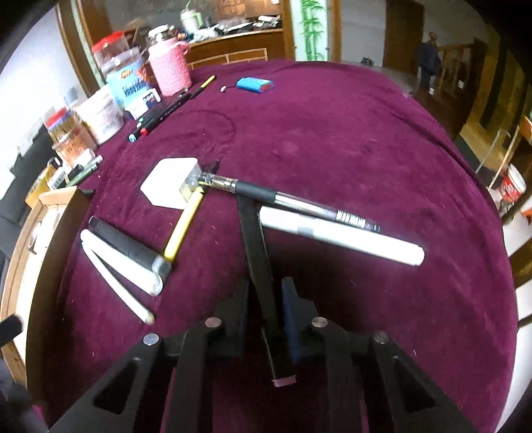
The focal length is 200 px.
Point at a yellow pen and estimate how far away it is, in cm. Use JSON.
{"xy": [184, 224], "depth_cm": 16.0}
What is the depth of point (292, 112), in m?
0.25
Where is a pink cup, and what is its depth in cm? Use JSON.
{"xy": [171, 71], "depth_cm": 31.8}
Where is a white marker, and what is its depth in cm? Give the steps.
Position in the image: (342, 238)
Edges: (338, 246), (344, 225)
Apparent size = sqrt((344 - 338)**2 + (246 - 225)**2) = 22 px
Actual size ~ 1.5 cm
Depth = focal length * actual size / apparent size = 200 * 1.5 / 22 = 13.6 cm
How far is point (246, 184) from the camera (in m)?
0.16
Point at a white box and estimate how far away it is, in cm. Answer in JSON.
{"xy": [169, 181], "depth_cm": 16.6}
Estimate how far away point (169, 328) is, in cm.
12.2
